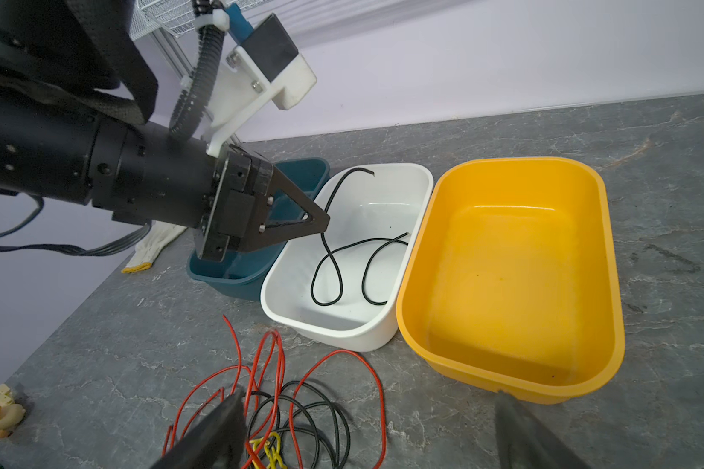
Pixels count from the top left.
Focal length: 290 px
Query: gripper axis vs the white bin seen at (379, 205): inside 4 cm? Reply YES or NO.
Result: NO
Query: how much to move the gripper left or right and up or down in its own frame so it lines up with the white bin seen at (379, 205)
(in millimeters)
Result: Right: 22 mm, then down: 62 mm
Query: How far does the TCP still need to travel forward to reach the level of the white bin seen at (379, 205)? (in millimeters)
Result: 366 mm
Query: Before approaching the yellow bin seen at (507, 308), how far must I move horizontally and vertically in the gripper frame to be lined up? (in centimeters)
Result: Right: 14.4 cm, then down: 9.7 cm
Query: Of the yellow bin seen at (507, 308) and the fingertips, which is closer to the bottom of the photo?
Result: The fingertips
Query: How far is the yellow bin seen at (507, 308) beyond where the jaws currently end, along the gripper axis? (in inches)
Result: 6.8 in
